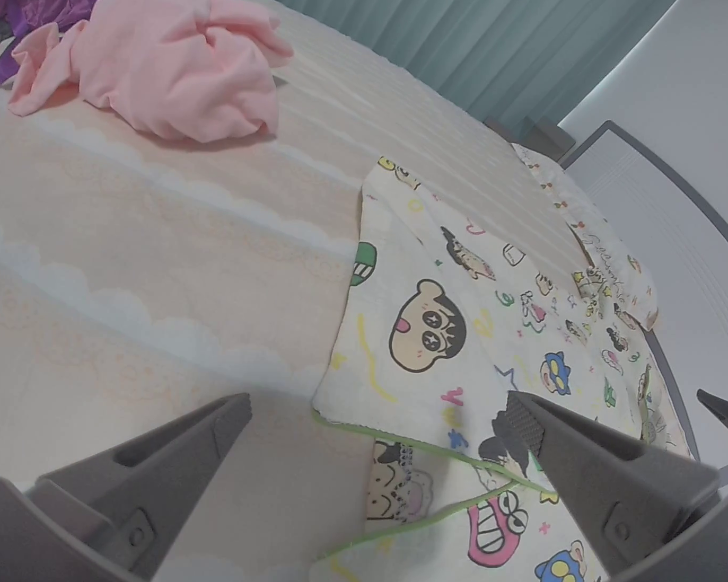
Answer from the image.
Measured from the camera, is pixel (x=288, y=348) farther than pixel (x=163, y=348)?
yes

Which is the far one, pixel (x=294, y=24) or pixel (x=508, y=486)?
Pixel (x=294, y=24).

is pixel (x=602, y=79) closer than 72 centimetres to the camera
no

